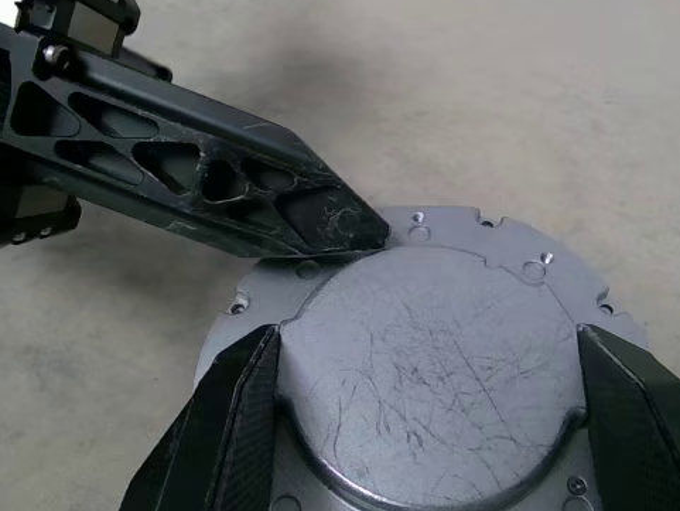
Input: Range to the round grey metal motor housing seen at x=416, y=419?
Output: About 0.093 meters.
Input: Can you tell how far the plain smooth scratched grey lid seen at x=421, y=384 is from the camera?
Output: About 0.096 meters.
Input: Please identify which of pixel x=232, y=70 and pixel x=532, y=300 is nearest the camera.
Output: Pixel x=532, y=300.
Input: How far is the round grey metal motor housing seen at x=416, y=419 away from pixel x=396, y=239?
Output: About 0.040 meters.
Input: how far away is pixel x=94, y=156 from the plain smooth scratched grey lid seen at x=421, y=384
Output: About 0.073 meters.
Input: Is pixel x=576, y=412 nearer the camera than pixel x=164, y=356 is? True or false?
Output: True.
